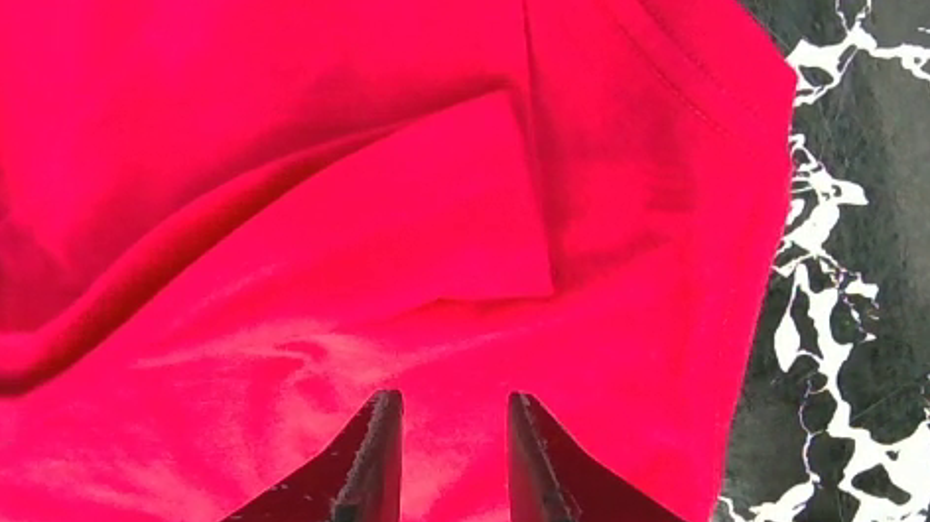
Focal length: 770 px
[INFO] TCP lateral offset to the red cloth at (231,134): 0.057 metres to the left
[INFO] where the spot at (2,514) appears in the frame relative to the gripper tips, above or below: below
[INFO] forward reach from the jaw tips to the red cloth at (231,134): 0.080 metres
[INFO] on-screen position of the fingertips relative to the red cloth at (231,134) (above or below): below
